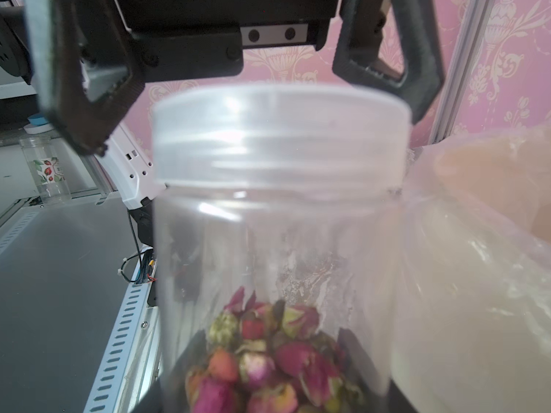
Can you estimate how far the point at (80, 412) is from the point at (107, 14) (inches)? 16.9 in
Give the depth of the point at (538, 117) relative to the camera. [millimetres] 534 mm
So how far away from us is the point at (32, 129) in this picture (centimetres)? 64.5 cm
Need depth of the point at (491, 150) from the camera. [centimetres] 18.8 cm
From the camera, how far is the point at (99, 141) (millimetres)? 69 mm
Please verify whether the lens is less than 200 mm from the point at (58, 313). No
